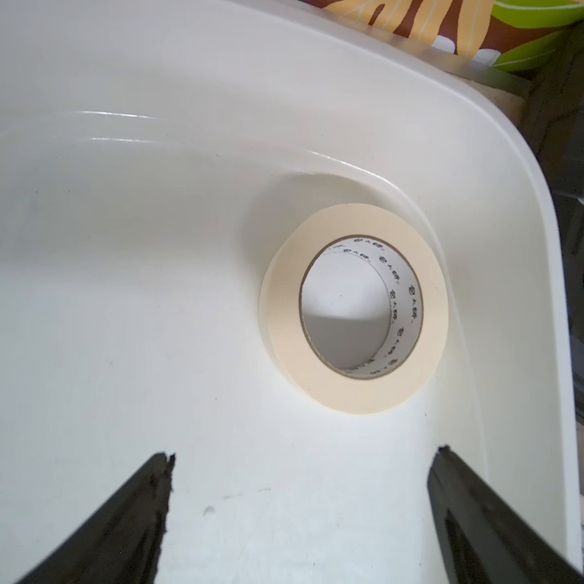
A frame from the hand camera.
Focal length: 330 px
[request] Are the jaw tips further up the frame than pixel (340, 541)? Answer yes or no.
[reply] yes
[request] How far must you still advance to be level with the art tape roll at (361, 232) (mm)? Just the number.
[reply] 130
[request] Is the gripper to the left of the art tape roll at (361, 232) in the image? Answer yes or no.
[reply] yes
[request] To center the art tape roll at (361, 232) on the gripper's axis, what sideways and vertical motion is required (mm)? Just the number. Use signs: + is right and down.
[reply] [33, -26]
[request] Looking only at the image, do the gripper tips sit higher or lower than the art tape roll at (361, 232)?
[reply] lower
